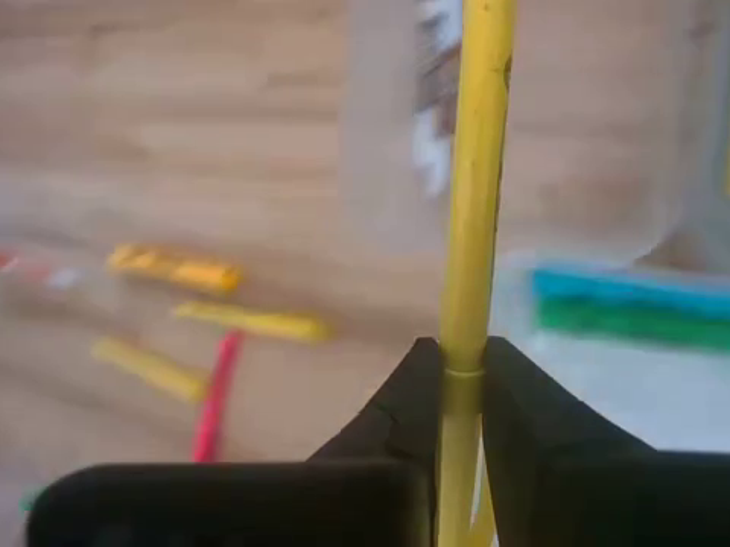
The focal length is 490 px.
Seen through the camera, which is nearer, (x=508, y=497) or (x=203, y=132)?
(x=508, y=497)

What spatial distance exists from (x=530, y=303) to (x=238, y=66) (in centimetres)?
25.5

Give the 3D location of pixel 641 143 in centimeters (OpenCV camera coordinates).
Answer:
(13.8, -6.5, 23.5)

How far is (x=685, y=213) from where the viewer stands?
22.8 centimetres

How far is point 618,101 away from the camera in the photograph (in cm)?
23.8

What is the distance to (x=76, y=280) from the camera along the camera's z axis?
470 millimetres

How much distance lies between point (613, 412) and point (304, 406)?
0.688 ft

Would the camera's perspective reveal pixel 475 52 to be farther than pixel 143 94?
No

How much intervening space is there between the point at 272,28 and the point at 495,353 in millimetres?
311

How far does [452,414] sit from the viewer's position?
9.5cm

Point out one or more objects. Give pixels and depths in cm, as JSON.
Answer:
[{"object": "thin yellow marker", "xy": [476, 181], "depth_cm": 8.9}, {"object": "cyan marker", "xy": [657, 289], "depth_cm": 22.4}, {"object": "barrel", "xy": [458, 357], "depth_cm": 9.5}, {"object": "green marker", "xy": [671, 328], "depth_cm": 22.6}]

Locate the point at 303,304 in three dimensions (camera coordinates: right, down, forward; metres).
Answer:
(-0.042, 0.022, 0.352)

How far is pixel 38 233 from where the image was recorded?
1.604 feet

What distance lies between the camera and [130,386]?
457mm

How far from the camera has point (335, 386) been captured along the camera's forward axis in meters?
0.348

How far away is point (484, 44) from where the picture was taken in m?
0.085

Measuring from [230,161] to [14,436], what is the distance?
42.8 centimetres

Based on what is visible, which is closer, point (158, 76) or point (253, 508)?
point (253, 508)
